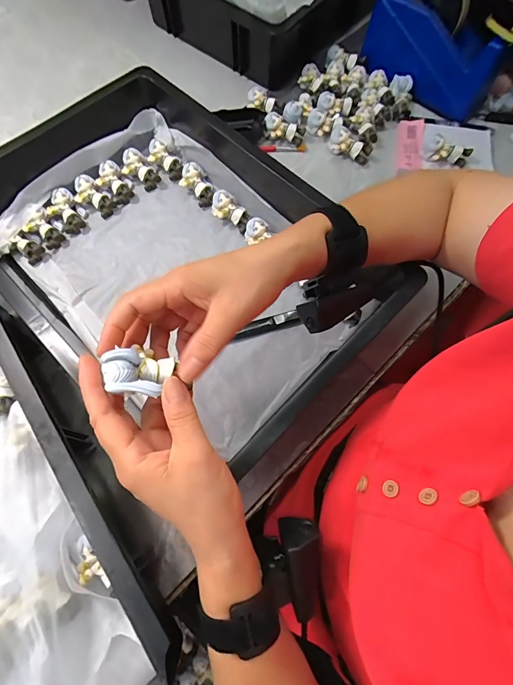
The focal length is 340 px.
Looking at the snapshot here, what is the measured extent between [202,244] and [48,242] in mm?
194

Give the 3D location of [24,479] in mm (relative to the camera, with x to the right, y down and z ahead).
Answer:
(-201, 119, 286)

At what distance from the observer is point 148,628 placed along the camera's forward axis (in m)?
0.228

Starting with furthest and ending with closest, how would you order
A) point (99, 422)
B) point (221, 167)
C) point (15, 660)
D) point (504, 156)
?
point (504, 156), point (221, 167), point (15, 660), point (99, 422)

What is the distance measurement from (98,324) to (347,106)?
466 millimetres

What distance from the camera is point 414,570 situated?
198mm

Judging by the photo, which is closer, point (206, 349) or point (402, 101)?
point (206, 349)

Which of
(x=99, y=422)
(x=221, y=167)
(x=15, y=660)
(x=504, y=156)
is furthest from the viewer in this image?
(x=504, y=156)

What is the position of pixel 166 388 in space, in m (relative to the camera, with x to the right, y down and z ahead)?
(-0.060, 0.031, 0.223)

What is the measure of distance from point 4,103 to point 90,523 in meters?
0.635

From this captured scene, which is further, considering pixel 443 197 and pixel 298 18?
pixel 298 18

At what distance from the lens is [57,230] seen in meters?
0.426

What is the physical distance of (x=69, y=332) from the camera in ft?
1.268

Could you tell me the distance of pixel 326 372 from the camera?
1.001 feet

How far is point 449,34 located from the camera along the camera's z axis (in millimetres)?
425

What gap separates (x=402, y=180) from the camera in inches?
12.00

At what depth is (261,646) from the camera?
207 millimetres

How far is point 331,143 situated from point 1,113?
0.501m

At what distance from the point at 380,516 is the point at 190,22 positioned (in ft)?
2.289

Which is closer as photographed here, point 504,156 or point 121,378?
point 121,378

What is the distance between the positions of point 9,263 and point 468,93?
64.7cm

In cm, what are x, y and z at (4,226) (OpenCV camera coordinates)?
(-30.9, -14.1, 40.6)

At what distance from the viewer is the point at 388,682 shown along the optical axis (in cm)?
17.6
